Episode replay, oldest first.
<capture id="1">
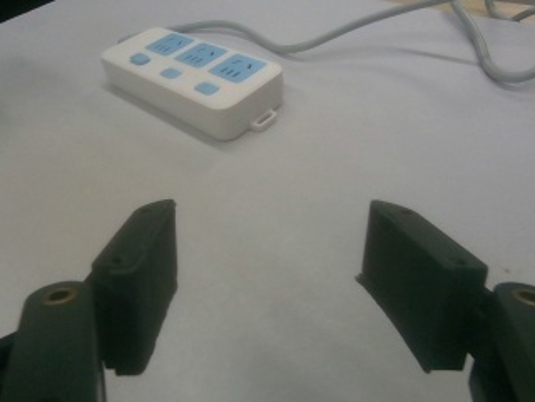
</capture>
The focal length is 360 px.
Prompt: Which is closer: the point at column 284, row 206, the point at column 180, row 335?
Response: The point at column 180, row 335

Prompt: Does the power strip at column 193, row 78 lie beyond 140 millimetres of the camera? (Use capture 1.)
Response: Yep

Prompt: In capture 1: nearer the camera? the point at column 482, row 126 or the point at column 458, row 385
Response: The point at column 458, row 385

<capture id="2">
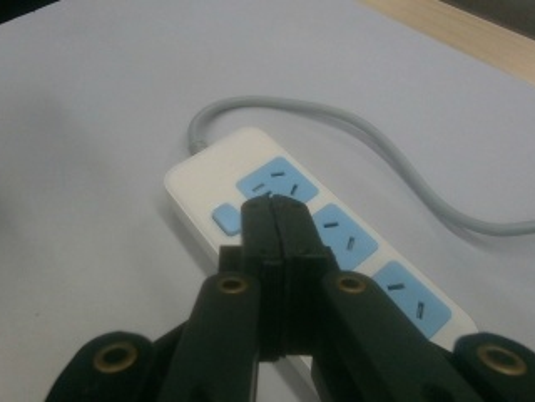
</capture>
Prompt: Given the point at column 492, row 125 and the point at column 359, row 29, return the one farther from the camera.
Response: The point at column 359, row 29

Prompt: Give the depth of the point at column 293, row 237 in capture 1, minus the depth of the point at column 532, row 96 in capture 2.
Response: -87 millimetres

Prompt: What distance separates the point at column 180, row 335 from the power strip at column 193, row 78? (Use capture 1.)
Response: 189 millimetres

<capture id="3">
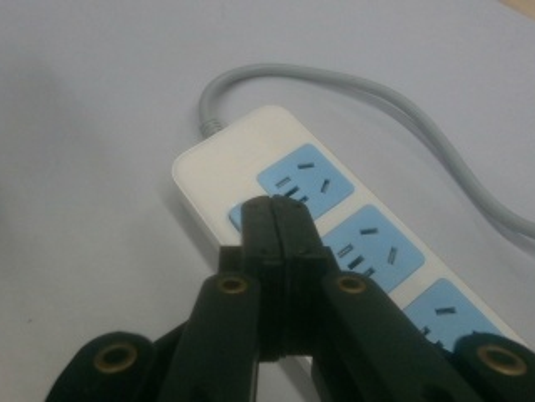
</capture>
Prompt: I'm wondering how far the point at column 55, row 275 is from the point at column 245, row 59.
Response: 180 millimetres

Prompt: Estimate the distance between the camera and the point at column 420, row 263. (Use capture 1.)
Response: 79 millimetres

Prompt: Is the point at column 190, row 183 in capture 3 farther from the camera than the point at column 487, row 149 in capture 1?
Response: Nope

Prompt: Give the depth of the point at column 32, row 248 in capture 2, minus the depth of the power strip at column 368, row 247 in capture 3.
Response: 51 millimetres

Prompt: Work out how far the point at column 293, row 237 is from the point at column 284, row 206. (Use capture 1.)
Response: 23 millimetres

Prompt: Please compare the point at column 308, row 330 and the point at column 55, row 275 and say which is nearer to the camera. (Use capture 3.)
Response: The point at column 308, row 330

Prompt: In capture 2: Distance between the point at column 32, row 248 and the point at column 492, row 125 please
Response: 323 millimetres

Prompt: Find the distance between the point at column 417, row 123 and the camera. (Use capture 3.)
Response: 226 millimetres

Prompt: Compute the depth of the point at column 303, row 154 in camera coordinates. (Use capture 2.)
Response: 256 millimetres

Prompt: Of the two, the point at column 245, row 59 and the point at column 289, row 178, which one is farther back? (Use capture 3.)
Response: The point at column 245, row 59

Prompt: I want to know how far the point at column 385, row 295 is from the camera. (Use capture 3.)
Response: 72 millimetres

